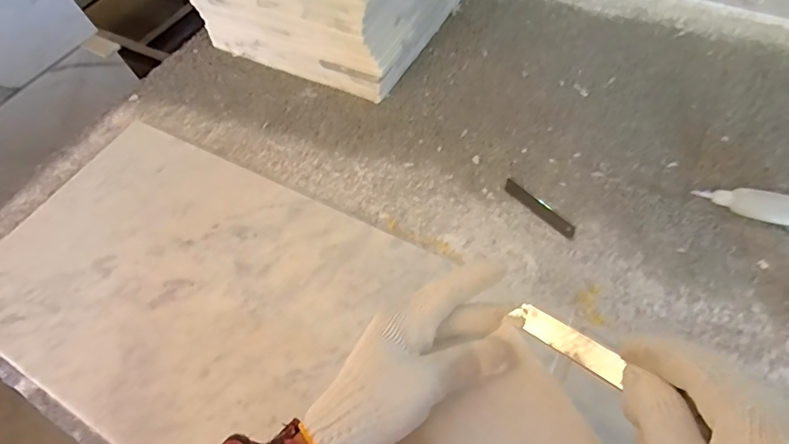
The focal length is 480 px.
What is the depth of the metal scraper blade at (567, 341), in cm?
29.4
